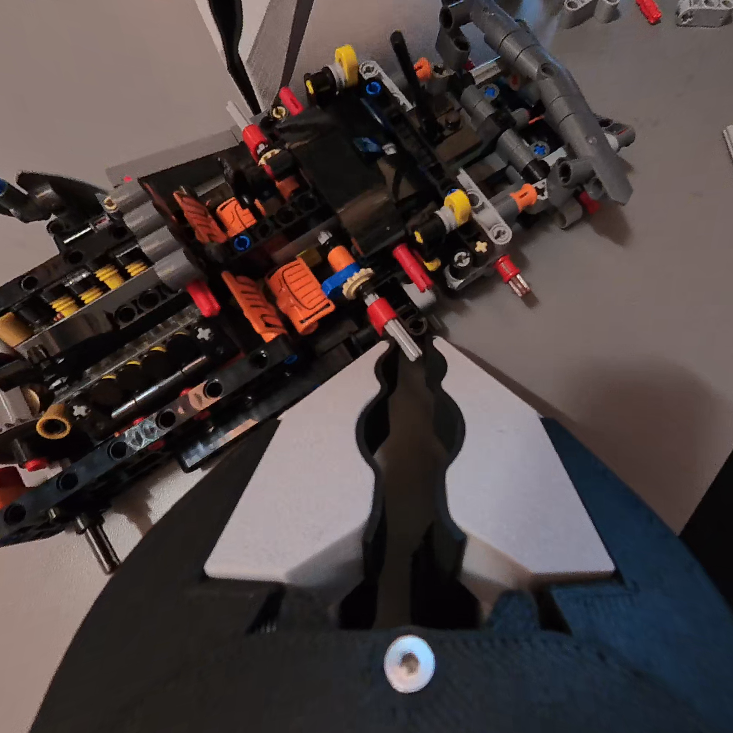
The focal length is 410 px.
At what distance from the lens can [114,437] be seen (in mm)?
132

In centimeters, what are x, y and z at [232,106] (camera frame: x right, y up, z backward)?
(-4.7, 9.4, -16.0)

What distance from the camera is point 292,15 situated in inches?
5.49

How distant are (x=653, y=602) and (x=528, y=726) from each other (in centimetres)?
2.8

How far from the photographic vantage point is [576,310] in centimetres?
15.1

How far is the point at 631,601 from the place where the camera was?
0.05 m

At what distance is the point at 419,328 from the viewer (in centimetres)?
13.8

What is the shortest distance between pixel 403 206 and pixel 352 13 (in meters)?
0.13

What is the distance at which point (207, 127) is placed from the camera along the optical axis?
0.618ft

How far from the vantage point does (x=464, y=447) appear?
0.08m

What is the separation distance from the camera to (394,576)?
13.5 cm

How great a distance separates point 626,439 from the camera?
5.39 inches

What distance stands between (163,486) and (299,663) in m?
0.12

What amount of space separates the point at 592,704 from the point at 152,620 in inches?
2.28

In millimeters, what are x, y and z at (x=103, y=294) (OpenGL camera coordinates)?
(-79, 21, -137)

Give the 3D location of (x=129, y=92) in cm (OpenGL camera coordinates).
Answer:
(-10.0, 11.8, -19.6)

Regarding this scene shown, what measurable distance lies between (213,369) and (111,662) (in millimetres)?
88
